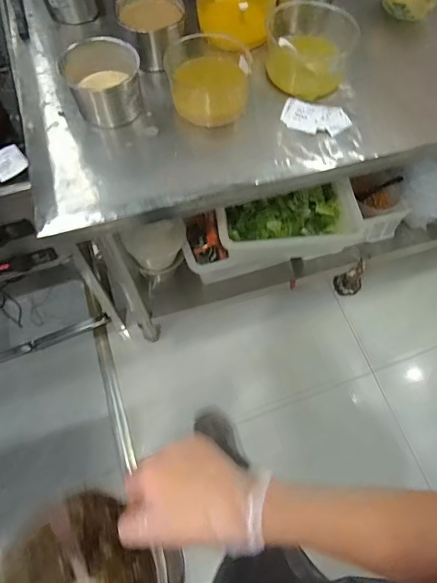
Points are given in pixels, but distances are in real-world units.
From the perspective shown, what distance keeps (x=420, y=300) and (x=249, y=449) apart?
0.908 meters

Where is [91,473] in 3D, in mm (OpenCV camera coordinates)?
(-366, 529, 1338)

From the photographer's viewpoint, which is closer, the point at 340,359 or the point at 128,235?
the point at 128,235

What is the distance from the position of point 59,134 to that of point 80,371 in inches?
36.20

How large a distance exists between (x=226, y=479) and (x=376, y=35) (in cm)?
108.3

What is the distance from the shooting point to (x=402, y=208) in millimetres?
1373

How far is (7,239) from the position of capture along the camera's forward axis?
879mm

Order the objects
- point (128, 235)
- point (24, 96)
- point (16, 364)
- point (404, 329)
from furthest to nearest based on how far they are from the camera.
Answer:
point (404, 329) → point (16, 364) → point (128, 235) → point (24, 96)

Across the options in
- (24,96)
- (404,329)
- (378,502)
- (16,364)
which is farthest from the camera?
(404,329)

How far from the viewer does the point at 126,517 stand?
1.157 ft

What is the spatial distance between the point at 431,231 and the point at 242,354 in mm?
839

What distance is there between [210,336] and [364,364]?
538 millimetres

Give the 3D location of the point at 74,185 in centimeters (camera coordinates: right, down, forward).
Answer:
(-24.5, -18.4, 75.8)

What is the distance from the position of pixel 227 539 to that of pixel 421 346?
65.99 inches

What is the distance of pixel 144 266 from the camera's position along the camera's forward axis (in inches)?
49.12

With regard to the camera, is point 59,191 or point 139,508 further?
point 59,191

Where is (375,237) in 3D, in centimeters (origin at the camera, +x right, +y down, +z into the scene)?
(53.9, -18.5, 142.6)

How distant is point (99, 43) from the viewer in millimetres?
750

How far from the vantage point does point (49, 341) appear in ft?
4.865

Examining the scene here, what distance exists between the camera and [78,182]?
2.490ft

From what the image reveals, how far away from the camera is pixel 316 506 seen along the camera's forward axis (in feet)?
1.137

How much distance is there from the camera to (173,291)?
1.483 meters

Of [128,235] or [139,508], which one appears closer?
[139,508]
